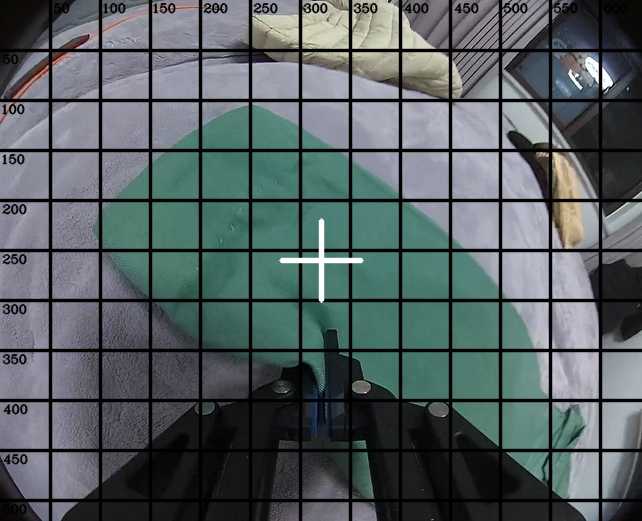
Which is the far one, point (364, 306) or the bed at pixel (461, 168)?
the bed at pixel (461, 168)
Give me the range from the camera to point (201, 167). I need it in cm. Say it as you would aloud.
ten centimetres
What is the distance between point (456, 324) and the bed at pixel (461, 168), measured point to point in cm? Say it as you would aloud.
twenty centimetres
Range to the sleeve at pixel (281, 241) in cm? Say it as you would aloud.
eleven centimetres
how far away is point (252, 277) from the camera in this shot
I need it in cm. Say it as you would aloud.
ten centimetres
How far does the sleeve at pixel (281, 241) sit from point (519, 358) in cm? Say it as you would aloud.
twenty-one centimetres
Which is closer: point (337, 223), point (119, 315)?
point (119, 315)
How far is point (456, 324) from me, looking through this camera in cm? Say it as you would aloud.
fourteen centimetres
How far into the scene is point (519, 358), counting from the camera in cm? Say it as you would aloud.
fifteen centimetres
